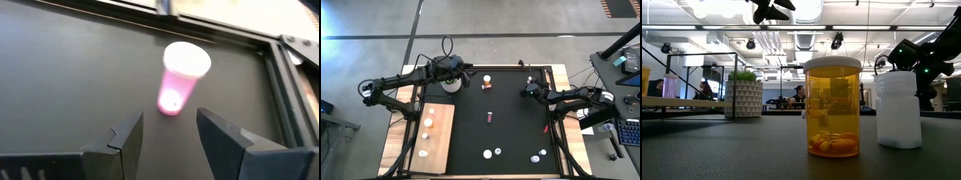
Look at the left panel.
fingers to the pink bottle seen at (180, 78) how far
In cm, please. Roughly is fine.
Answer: 3
